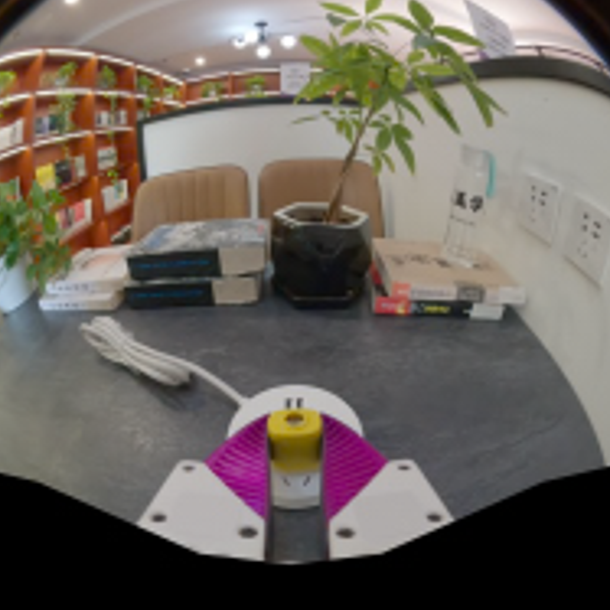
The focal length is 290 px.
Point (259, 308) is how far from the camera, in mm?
383
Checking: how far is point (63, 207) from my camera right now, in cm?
165.4
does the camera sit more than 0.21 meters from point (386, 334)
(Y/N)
Y.
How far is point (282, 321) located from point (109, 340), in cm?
21.5
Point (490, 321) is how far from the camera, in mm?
358
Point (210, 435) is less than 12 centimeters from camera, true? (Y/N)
N.
